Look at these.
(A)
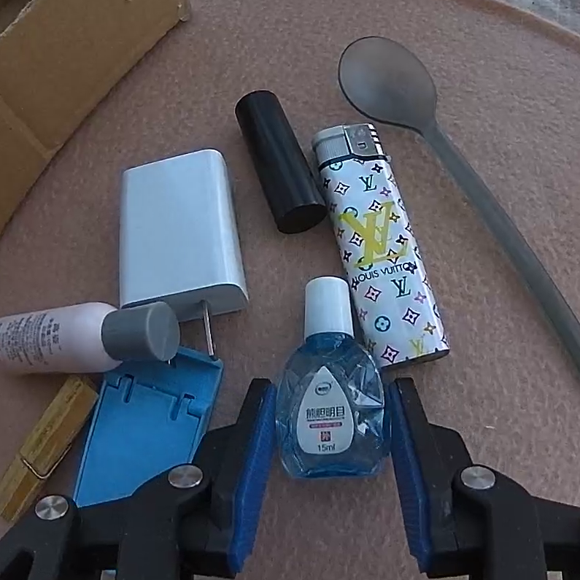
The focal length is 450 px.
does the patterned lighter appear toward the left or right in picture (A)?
Right.
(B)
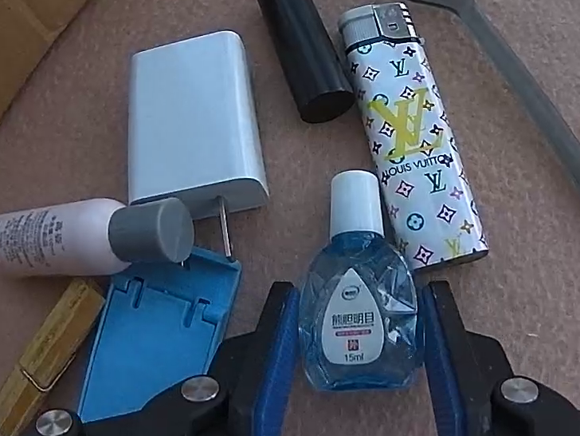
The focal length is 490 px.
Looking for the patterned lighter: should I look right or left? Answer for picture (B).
Right.
